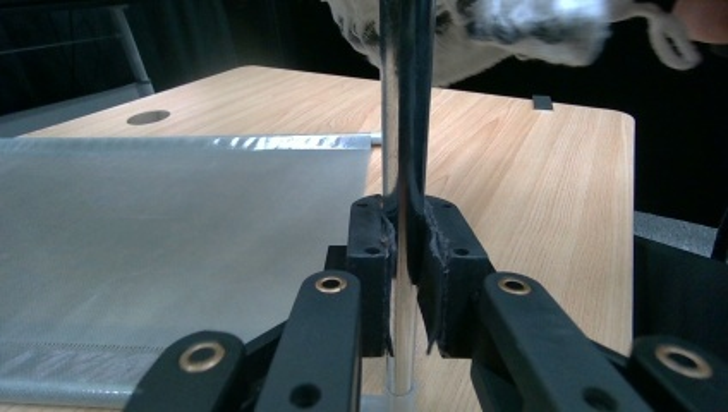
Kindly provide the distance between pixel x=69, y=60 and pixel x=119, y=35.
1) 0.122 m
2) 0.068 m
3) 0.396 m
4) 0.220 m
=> 4
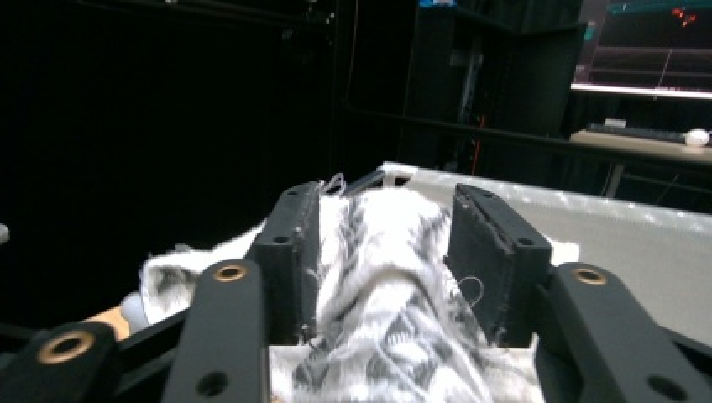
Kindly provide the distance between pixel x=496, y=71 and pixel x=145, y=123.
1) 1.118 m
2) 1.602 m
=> 2
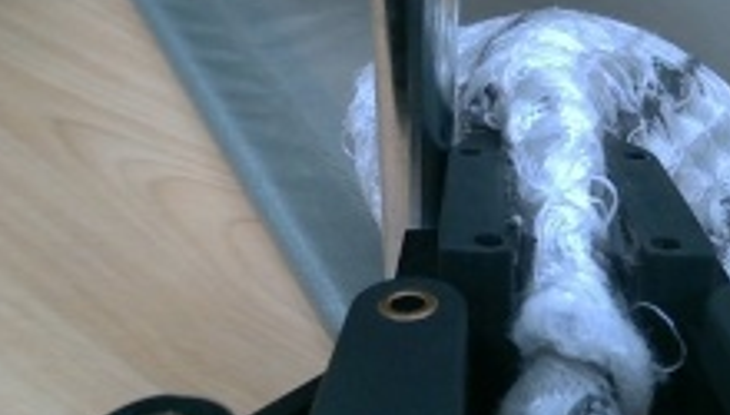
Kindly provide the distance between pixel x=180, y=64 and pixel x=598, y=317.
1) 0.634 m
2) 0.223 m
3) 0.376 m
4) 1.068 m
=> 2
